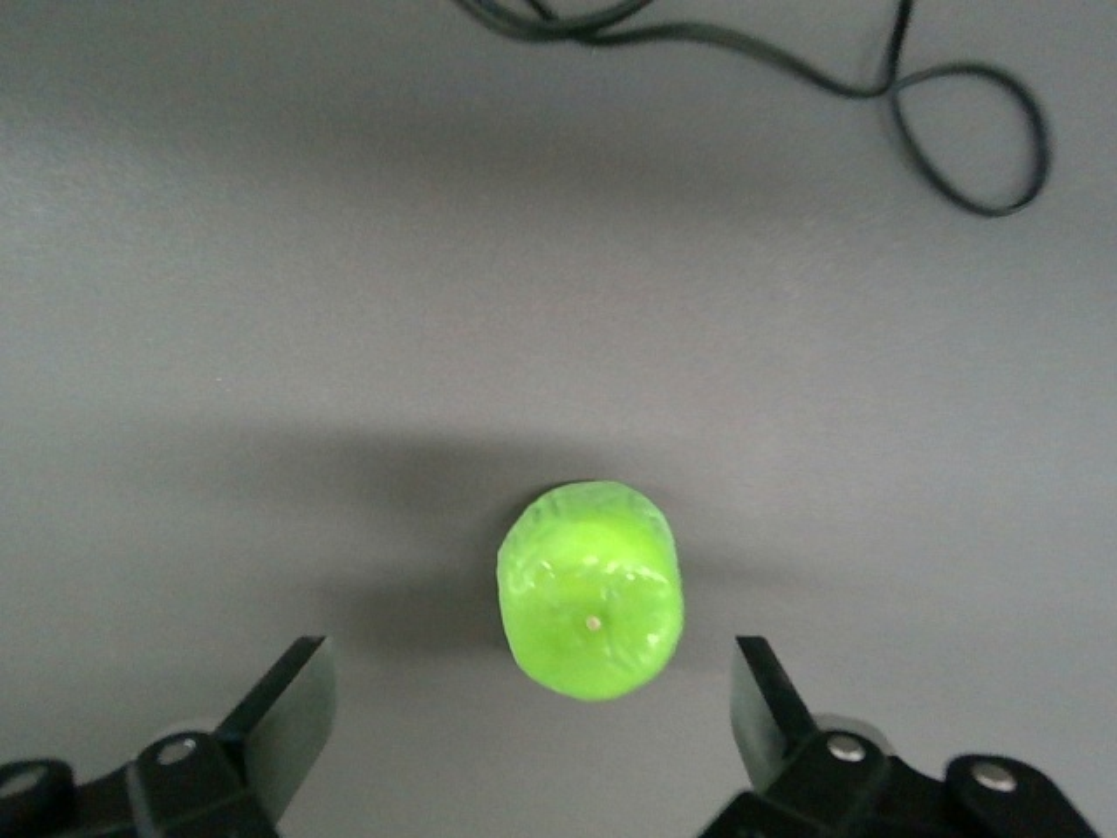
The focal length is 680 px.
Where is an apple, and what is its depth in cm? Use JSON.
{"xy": [589, 590], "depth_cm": 21.3}
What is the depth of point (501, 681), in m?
0.286
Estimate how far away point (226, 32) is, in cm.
25.8
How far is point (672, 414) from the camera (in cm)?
27.3
